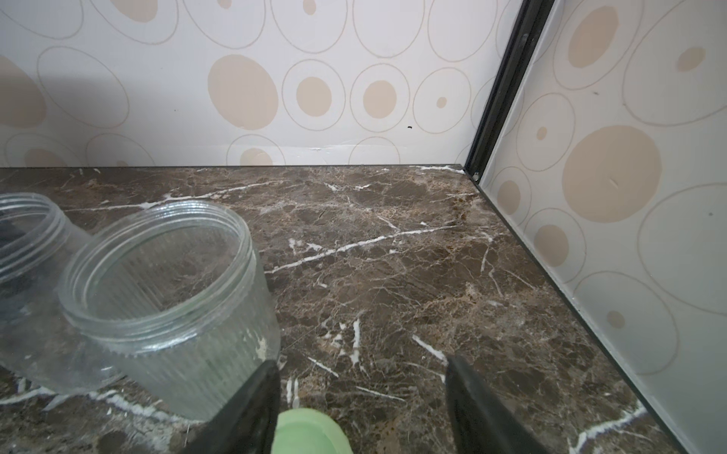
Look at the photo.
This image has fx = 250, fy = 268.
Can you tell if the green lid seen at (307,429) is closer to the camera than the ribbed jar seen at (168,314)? no
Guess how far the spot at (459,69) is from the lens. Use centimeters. 42.6 cm
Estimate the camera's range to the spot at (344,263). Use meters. 0.298 m
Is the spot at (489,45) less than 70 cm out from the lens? yes
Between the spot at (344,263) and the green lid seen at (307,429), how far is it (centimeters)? 15.2 cm
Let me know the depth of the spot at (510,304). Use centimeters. 27.2 cm
